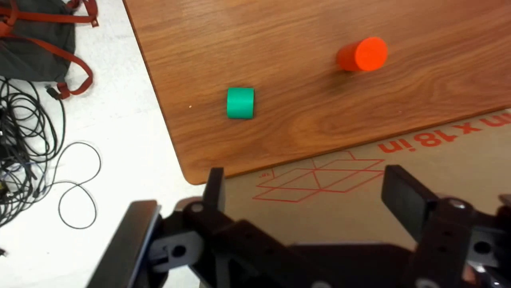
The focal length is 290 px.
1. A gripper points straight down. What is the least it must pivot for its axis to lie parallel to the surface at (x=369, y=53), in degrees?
86°
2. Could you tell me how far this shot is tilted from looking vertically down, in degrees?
14°
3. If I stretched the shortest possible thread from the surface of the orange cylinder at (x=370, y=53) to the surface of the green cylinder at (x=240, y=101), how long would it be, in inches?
3.8in
